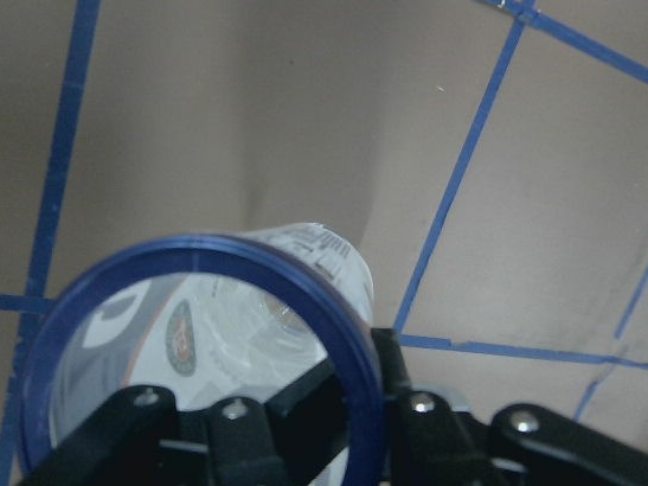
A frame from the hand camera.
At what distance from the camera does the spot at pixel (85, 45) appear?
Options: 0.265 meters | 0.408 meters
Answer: 0.265 meters
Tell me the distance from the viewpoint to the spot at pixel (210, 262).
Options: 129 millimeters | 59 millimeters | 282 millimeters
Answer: 129 millimeters
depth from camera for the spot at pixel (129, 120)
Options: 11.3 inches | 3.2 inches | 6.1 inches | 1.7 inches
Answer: 11.3 inches
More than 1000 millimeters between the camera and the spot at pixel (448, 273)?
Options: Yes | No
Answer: No
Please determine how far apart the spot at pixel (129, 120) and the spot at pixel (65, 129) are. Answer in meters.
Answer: 0.031 meters
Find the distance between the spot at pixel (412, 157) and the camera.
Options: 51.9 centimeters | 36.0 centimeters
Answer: 36.0 centimeters
